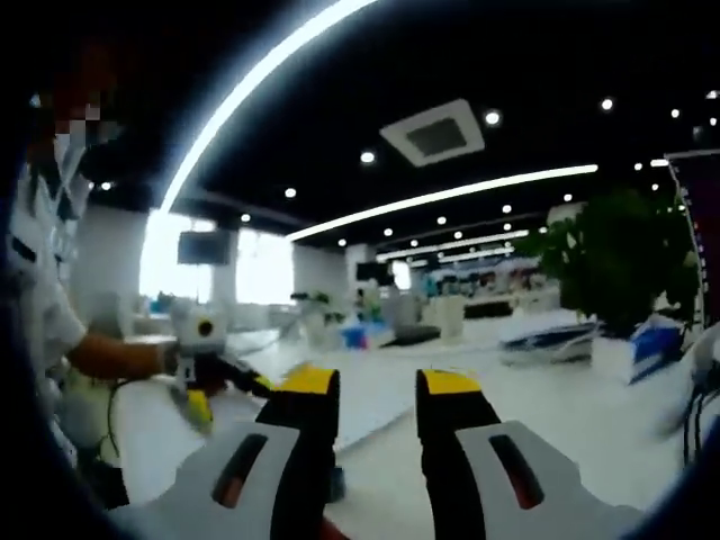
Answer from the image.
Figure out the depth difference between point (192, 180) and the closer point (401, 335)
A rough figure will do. 2.4 m
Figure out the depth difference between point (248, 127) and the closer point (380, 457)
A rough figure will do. 2.1 m
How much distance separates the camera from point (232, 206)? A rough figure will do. 3.9 m
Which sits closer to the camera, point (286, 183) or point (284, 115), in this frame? Point (284, 115)
